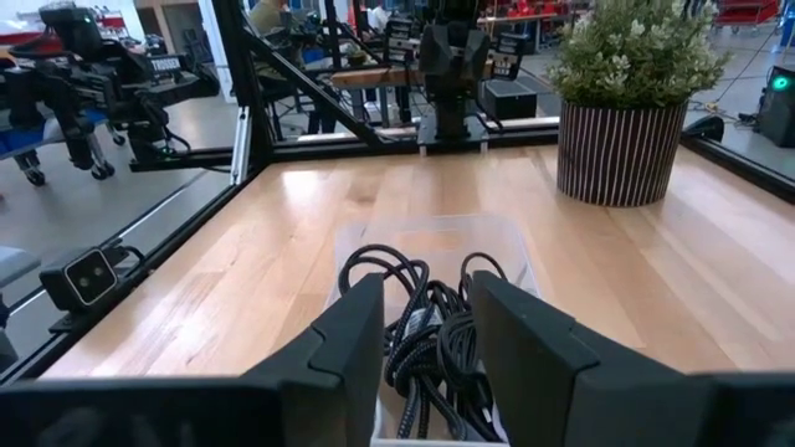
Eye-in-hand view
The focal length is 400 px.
### Euclidean distance, fingertips → the little wider @ 425,325?
My estimate: 16.0cm.

